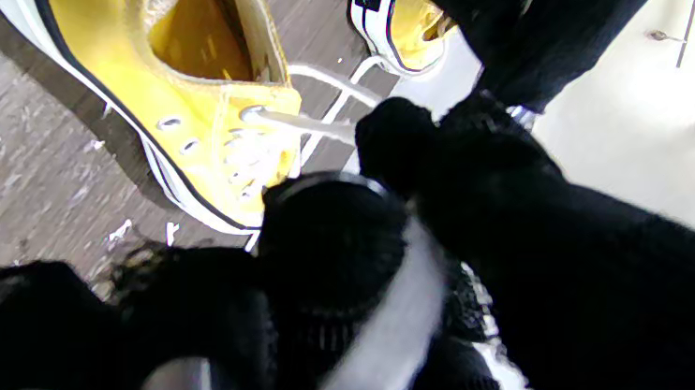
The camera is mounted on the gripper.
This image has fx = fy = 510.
For point column 535, row 166 versus point column 69, row 204, closer to the camera is point column 535, row 166.
Straight-line distance, point column 627, row 273 to point column 45, row 95: sixteen centimetres.
The nearer to the camera, of point column 627, row 273 and point column 53, row 159, is point column 627, row 273.
Along the camera's viewing axis, point column 45, row 95 is fifteen centimetres out.
Measured in 3D, the distance from point column 81, row 119 to point column 524, row 1 is fifteen centimetres.
The segment joining point column 535, row 166 and point column 69, row 204 has a length of seventeen centimetres.
From the viewpoint of this photo, point column 81, row 119 is seventeen centimetres away.
